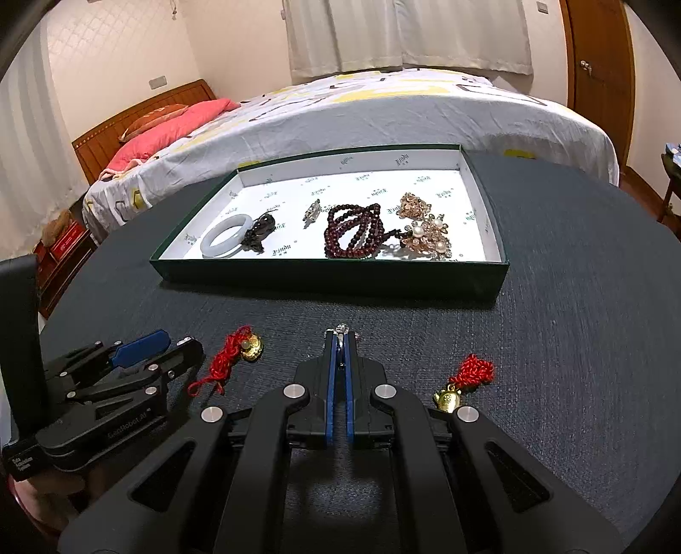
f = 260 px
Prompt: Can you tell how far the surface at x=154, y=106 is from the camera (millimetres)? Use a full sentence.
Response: The camera is separated from the surface at x=154, y=106 by 1224 mm.

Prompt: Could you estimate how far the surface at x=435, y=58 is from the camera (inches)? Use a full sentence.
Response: The surface at x=435, y=58 lies at roughly 45.9 in from the camera.

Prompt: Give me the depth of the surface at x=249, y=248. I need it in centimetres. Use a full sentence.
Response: The depth of the surface at x=249, y=248 is 25.9 cm.

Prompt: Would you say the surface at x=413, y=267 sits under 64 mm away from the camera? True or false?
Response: false

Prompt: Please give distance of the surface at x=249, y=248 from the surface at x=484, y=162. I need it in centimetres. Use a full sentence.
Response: The vector from the surface at x=249, y=248 to the surface at x=484, y=162 has a length of 36.3 cm.

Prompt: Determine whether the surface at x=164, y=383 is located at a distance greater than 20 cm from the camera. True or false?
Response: false

